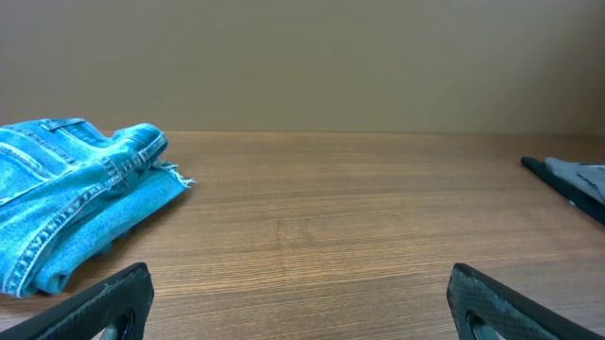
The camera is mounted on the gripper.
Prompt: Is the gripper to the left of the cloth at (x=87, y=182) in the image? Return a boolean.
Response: False

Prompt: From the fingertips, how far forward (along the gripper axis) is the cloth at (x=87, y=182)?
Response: Approximately 20.8 centimetres

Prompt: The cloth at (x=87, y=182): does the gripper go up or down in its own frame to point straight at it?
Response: Down

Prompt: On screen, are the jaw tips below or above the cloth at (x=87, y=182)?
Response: Below

